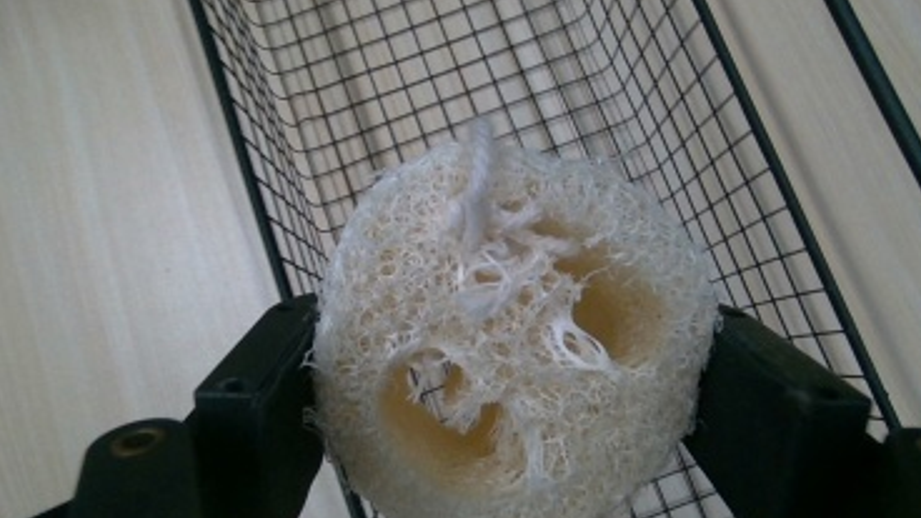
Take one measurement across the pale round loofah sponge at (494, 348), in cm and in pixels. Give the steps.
Actual size ≈ 5.3 cm
Endpoints: (320, 309), (693, 394)
Size in pixels = √((693 − 320)² + (394 − 309)²) = 383 px
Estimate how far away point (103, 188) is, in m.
0.244
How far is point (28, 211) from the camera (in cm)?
24.4
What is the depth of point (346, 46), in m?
0.248
